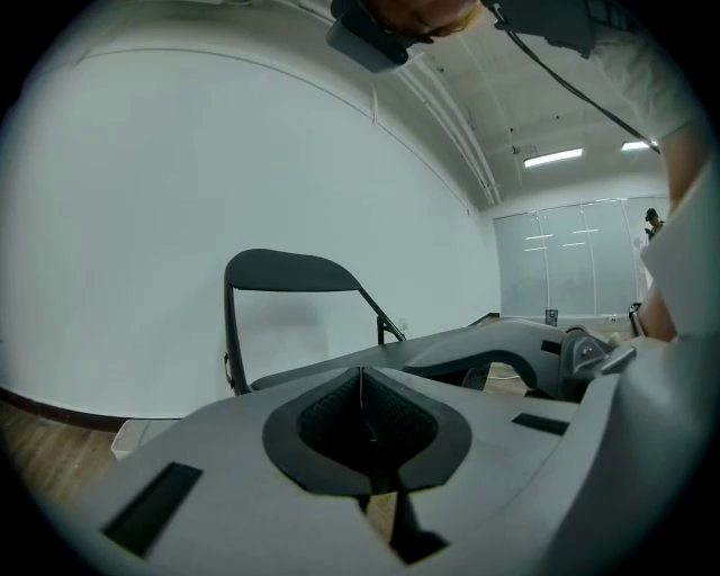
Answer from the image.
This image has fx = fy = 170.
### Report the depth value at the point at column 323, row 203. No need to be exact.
Looks like 85 centimetres.

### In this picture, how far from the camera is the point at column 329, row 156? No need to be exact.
Its depth is about 87 centimetres.

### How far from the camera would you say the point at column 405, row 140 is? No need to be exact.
Roughly 144 centimetres from the viewpoint.

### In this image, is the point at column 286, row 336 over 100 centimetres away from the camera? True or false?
False.

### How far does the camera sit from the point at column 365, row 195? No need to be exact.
Somewhere near 105 centimetres.

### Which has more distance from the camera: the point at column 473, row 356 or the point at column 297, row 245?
The point at column 297, row 245 sits farther back.

